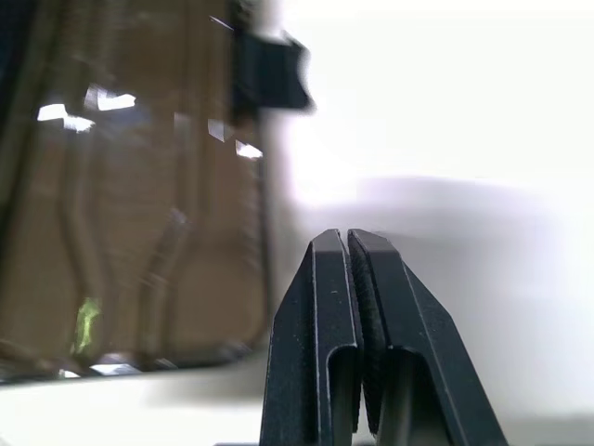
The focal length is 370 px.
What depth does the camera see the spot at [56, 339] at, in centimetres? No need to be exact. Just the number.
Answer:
8
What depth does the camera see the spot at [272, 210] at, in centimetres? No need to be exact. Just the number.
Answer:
11
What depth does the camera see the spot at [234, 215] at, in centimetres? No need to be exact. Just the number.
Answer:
10
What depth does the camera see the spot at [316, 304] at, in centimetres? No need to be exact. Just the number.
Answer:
6
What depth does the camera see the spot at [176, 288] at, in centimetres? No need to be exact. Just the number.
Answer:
9
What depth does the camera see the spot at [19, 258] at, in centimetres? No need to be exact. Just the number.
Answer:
9
